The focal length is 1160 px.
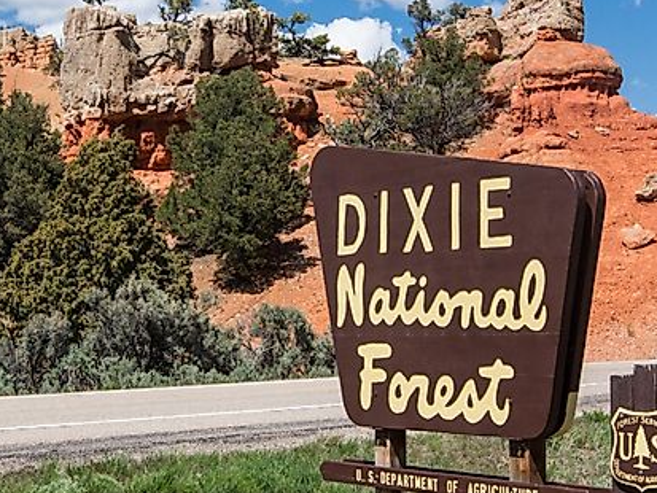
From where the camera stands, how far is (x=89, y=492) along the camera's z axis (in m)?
9.53

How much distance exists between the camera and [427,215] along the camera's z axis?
22.7 feet

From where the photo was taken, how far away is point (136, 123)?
161 ft

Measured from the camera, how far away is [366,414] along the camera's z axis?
23.6 feet

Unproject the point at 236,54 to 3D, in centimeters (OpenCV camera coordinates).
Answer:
(-396, -816, 4964)

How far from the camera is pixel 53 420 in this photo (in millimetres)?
14353

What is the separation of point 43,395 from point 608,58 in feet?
112

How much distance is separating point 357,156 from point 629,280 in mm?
31031

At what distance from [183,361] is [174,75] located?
92.5ft

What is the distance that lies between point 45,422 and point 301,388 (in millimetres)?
6273

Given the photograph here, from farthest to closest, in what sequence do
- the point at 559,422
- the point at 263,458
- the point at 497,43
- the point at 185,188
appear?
1. the point at 497,43
2. the point at 185,188
3. the point at 263,458
4. the point at 559,422

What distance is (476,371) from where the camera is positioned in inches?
263

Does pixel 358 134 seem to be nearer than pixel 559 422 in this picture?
No

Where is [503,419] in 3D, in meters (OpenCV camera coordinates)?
(0.97, 0.96, 6.48)

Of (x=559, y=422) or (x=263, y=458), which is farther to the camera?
(x=263, y=458)

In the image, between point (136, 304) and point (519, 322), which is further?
point (136, 304)

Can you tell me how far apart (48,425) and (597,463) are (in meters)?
6.43

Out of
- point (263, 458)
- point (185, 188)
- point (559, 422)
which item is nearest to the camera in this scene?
point (559, 422)

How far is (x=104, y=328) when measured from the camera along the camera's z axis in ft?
73.5

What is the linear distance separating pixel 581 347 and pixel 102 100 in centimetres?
4400

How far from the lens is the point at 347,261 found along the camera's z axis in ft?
24.0

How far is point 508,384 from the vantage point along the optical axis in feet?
21.4

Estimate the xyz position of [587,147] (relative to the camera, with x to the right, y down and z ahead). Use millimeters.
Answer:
(9444, -3606, 43328)
